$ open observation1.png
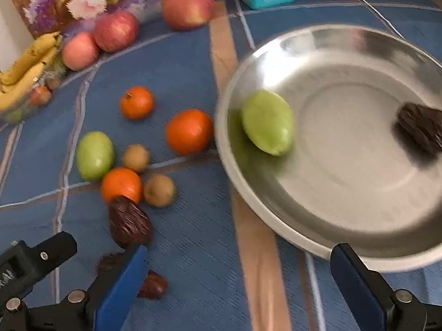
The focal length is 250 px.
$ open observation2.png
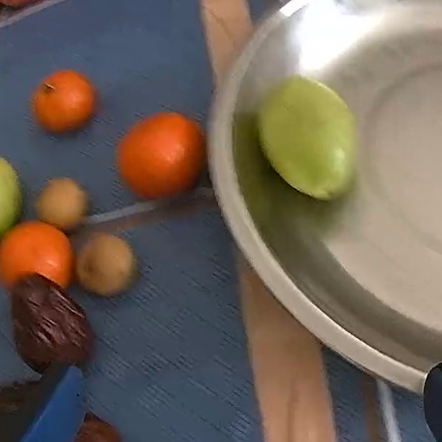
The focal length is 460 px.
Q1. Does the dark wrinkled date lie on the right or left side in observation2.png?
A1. left

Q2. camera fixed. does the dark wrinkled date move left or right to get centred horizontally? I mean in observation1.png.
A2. right

